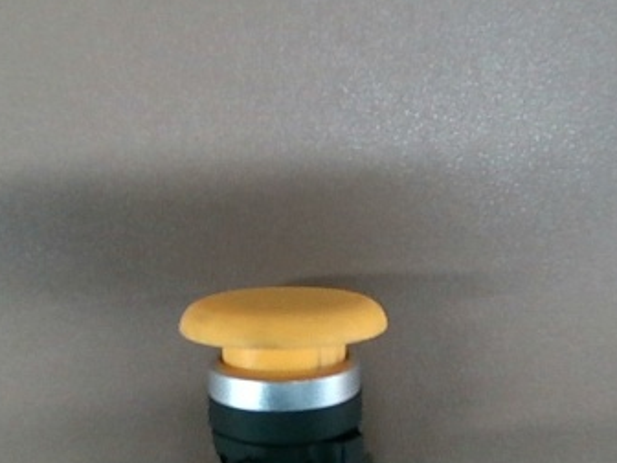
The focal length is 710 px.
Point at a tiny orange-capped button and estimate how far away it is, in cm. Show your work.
Pixel: (272, 331)
Edges: (182, 332), (381, 332)
Size in the image = 381 − 182 = 199 px
Real size ≈ 3.8 cm
Depth = focal length × real size / size in the image = 710 × 3.8 / 199 = 13.6 cm
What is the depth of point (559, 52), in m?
0.158
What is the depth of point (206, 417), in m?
0.166
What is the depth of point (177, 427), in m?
0.166
